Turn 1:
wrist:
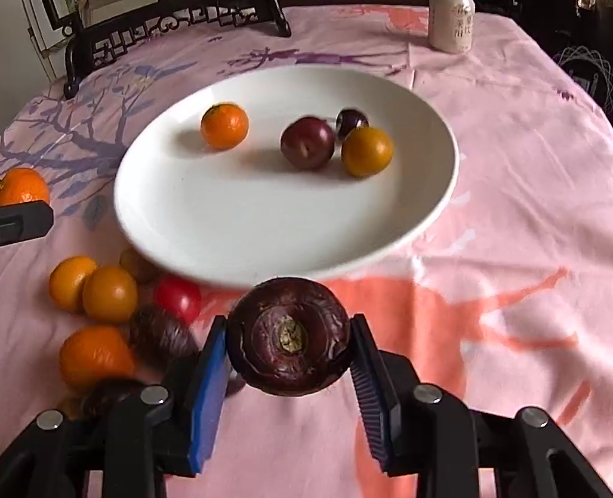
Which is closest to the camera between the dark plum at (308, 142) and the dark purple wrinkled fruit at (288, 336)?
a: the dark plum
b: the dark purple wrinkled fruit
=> b
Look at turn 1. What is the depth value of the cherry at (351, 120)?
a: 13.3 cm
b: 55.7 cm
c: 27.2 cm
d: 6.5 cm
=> c
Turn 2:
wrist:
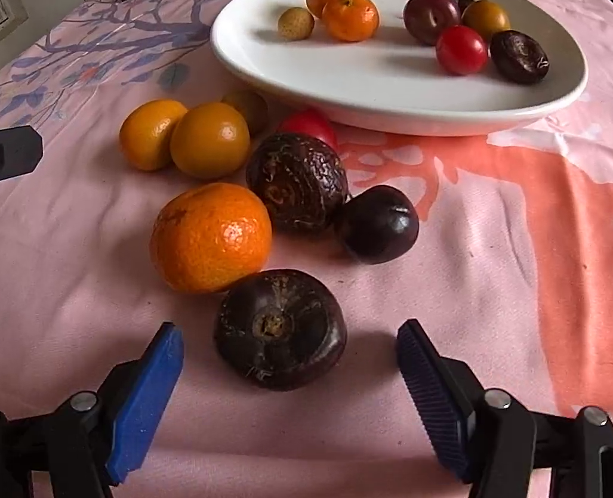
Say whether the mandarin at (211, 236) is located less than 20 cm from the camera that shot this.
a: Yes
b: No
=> a
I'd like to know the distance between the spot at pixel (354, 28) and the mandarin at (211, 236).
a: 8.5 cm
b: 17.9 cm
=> b
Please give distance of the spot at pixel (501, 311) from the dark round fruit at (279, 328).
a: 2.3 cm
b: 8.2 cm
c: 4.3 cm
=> b
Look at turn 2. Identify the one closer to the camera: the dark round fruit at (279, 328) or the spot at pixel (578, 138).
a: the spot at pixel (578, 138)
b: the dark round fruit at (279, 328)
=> b
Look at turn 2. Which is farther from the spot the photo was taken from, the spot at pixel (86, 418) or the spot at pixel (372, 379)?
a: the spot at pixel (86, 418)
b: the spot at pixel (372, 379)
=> b
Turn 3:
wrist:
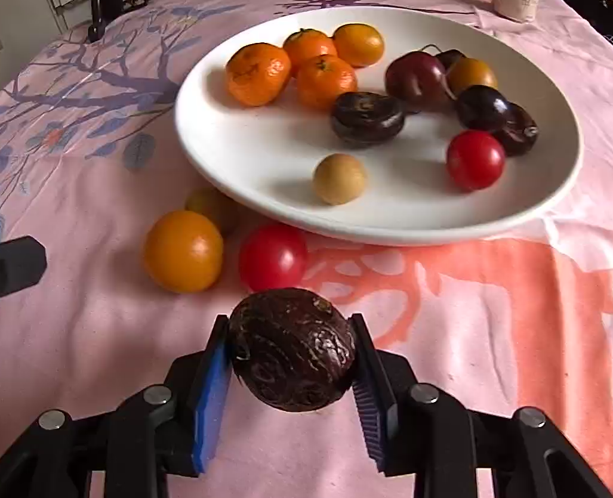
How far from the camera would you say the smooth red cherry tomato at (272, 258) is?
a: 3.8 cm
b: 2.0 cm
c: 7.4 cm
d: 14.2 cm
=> d
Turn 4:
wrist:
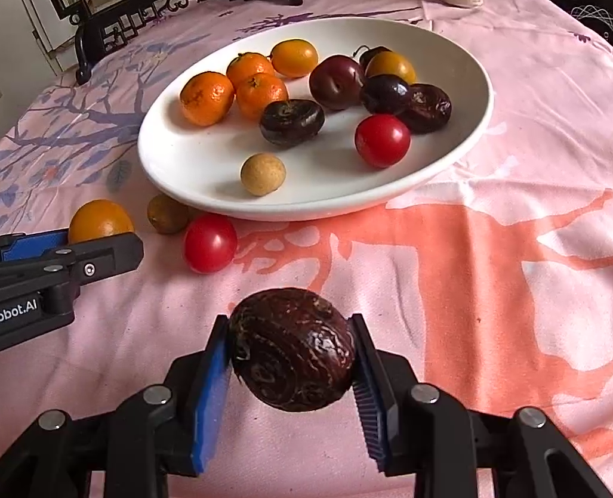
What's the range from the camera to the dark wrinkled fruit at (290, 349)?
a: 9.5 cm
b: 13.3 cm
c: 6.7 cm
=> a
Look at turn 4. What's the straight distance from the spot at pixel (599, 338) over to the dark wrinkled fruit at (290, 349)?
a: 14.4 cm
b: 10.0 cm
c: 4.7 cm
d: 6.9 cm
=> a
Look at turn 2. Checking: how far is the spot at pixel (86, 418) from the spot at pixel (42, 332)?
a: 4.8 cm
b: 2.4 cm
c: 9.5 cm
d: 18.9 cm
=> c
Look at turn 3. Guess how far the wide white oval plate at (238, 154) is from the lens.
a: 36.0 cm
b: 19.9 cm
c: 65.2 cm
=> b
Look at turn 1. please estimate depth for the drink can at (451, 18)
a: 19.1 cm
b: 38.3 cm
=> b
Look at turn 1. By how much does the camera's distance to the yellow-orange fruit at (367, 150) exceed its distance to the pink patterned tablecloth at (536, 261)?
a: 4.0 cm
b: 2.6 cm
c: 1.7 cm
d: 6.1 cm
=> a
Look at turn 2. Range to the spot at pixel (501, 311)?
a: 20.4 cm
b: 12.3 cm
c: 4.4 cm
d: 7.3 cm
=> b
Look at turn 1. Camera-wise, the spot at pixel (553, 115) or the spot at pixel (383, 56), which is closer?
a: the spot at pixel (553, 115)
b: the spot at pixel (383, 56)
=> a
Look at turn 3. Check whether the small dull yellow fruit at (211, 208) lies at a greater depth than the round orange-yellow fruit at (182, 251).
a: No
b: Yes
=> b
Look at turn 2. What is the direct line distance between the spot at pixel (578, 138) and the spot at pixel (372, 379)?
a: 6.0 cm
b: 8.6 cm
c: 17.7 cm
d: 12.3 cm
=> c
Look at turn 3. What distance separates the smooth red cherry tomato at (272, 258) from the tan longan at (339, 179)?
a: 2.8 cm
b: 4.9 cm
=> b
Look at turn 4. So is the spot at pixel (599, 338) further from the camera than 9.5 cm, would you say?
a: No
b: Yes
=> b
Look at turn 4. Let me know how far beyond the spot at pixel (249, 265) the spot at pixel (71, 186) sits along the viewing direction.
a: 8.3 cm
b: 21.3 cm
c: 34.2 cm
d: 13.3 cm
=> a
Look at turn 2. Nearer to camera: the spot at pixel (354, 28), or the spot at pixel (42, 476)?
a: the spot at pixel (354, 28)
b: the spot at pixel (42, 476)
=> b
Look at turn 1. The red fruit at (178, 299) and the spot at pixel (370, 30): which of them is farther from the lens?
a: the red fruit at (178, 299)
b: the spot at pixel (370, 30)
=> b
